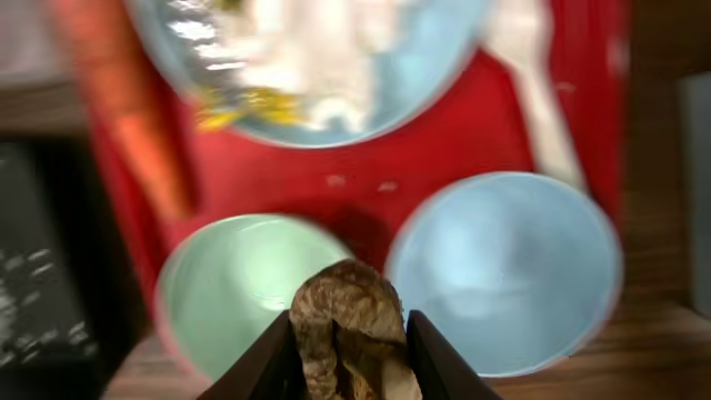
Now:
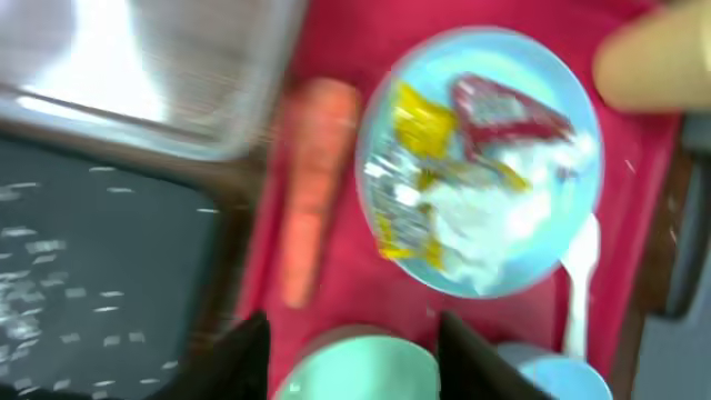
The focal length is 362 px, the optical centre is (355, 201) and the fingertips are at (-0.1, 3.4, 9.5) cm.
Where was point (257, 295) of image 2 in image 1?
[144, 226]
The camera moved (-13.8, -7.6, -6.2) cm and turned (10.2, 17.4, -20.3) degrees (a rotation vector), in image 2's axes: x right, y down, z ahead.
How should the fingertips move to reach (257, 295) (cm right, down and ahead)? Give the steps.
Same point in image 1: (144, 226)
Lens distortion: small
Corrected for the turn = (144, 226) rotated by (-10.2, -17.4, 20.3) degrees = (-50, 186)
Parallax in x = -50 − 257 = -307 px
Pixels from centre = -50 − 355 = -405 px
Depth = (focal length × move right − pixels from centre × move ahead) / parallax = (362 × (-13.8) − (-405) × (-6.2)) / (-307) = (-4995.6 − 2511) / (-307) = -7506.6 / (-307) = 24.5 cm
Right of the camera = (x − centre x) × depth / focal length = (257 − 355) × 24.5 / 362 = -6.6 cm
Down from the camera = (y − centre y) × depth / focal length = (295 − 201) × 24.5 / 362 = 6.4 cm
From the fingertips = (right, down, depth) − fingertips = (-6.6, 6.4, 24.5) − (-0.1, 3.4, 9.5) = (-6.5, 3.0, 15.0) cm
Between the fingers? no
